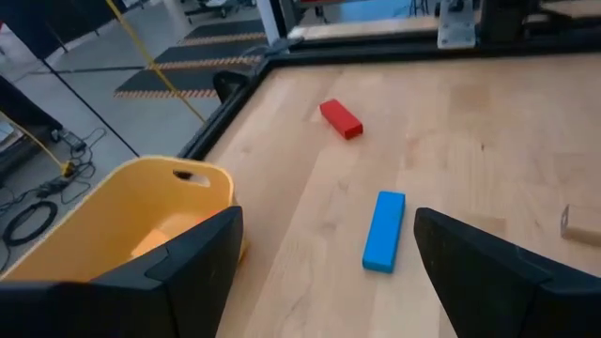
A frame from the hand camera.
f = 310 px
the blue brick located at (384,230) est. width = 1.0 inches
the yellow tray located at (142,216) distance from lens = 12.6 inches
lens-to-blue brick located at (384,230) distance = 10.3 inches
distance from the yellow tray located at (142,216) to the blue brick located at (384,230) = 9.7 inches
